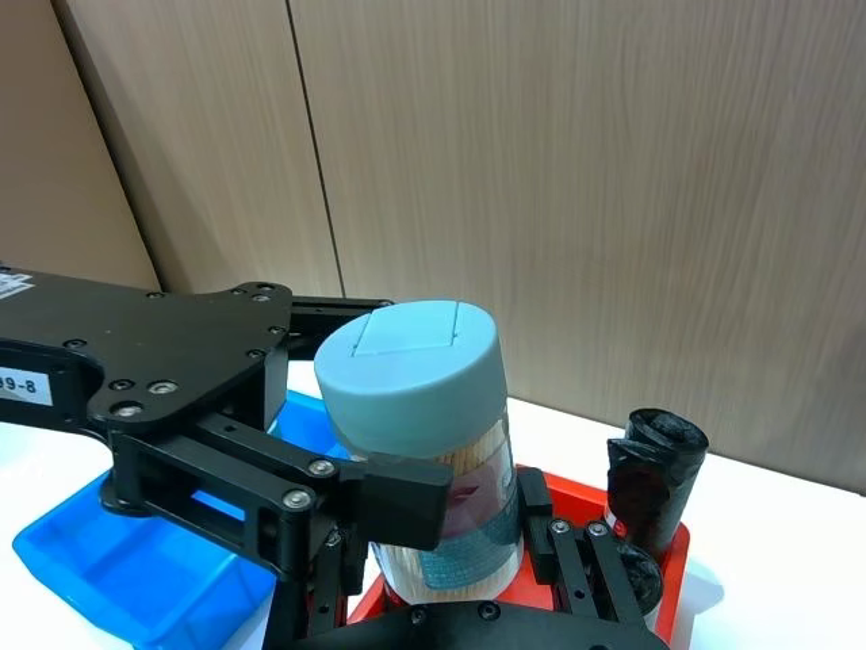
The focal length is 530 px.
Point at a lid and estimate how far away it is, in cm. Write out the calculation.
Pixel: (410, 373)
Endpoints: (322, 396), (502, 366)
Size in pixels = √((502 − 322)² + (396 − 366)²) = 182 px
Actual size ≈ 4.2 cm
Distance = focal length × actual size ÷ size in pixels = 530 × 4.2 ÷ 182 = 12.2 cm
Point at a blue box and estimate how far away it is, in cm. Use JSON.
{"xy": [152, 582], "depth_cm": 44.8}
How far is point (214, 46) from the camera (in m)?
0.61
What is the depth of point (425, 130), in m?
0.52
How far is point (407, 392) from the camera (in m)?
0.11
